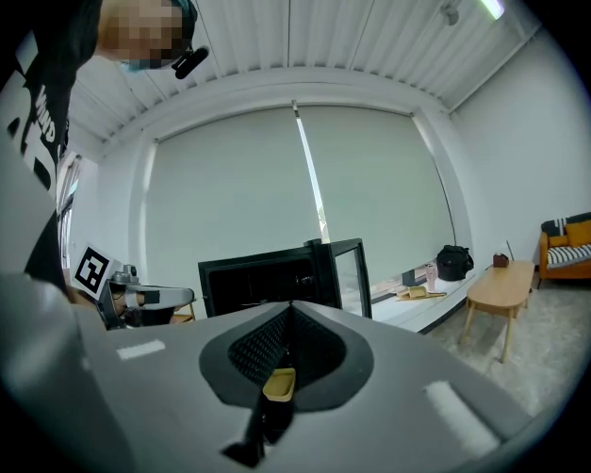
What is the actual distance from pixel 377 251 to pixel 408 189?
2.566 ft

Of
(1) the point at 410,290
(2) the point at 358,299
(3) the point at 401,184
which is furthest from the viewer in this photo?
(3) the point at 401,184

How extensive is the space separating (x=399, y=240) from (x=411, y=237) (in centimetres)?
17.1

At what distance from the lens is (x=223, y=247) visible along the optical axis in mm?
1098

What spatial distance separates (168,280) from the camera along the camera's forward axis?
40.96 inches

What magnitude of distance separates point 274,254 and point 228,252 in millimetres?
849

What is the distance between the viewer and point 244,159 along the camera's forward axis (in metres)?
1.171

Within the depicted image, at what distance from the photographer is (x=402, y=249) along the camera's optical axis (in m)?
1.187

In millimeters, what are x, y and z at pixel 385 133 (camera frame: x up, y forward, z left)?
(1210, 1297, -1084)

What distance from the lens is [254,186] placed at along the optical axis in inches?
45.46

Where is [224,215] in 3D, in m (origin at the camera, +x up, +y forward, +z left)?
(0.177, 1.120, 0.598)

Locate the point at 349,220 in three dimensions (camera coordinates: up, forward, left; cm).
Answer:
(13.9, 117.4, -46.0)

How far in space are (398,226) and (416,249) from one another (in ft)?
1.056

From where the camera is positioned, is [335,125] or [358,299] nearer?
[358,299]

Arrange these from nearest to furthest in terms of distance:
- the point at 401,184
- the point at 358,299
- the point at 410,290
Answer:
1. the point at 358,299
2. the point at 410,290
3. the point at 401,184

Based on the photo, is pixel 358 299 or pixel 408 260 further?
pixel 408 260

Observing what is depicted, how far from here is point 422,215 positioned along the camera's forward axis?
1.234 m

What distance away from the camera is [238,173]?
1.156 m

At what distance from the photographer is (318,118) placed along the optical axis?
1.253 meters

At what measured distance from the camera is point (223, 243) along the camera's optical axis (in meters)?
1.101

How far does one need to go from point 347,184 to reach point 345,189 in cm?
6.2

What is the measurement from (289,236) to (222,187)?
29.11 inches

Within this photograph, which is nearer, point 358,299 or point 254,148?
point 358,299
